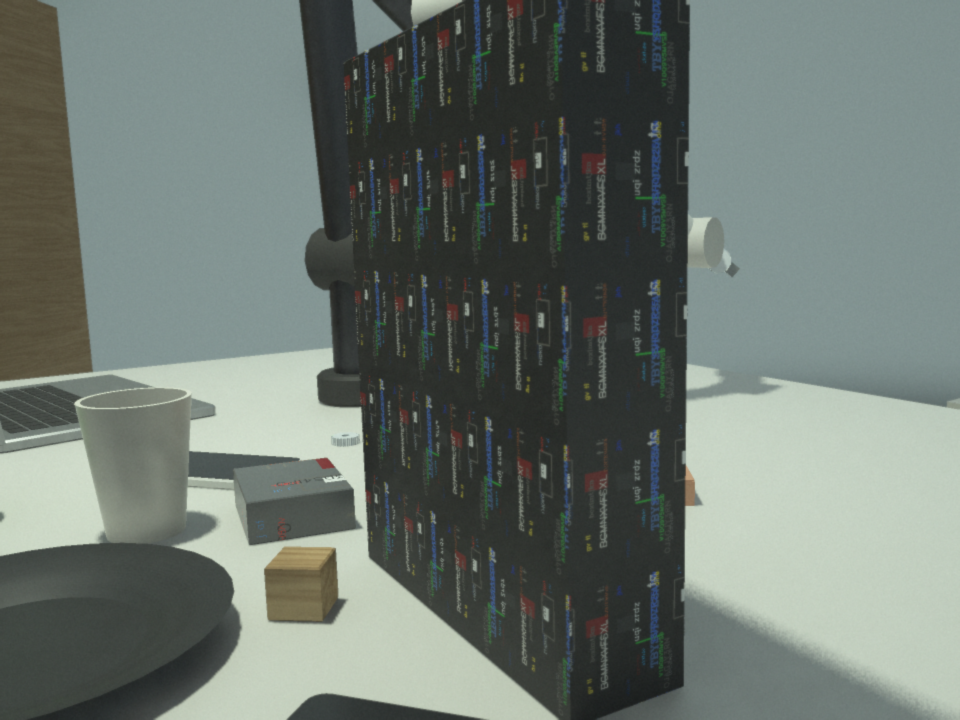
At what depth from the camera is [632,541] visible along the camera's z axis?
342 millimetres

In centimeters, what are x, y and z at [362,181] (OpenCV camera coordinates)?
(-6.5, -9.8, 47.0)

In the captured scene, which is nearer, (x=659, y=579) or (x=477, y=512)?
(x=659, y=579)

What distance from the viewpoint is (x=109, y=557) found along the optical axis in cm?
49.4

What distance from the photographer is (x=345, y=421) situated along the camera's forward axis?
2.941 ft

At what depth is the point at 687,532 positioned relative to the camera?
0.549m

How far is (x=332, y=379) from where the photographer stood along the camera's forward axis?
965mm

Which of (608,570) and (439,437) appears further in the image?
(439,437)

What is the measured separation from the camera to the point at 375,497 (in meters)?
0.501

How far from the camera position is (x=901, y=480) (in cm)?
64.4

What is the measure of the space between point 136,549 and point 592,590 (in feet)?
0.967

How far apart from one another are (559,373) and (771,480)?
39.5cm

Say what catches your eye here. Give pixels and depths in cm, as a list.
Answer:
- gear (345, 439): 79.2 cm
- cup (139, 460): 54.2 cm

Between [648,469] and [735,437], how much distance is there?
47.5cm

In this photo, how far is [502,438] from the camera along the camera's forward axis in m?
0.362

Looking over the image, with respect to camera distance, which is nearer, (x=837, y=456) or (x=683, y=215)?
(x=683, y=215)

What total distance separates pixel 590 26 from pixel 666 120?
47mm

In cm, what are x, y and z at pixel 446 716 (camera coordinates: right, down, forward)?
(-1.3, 14.0, 33.6)
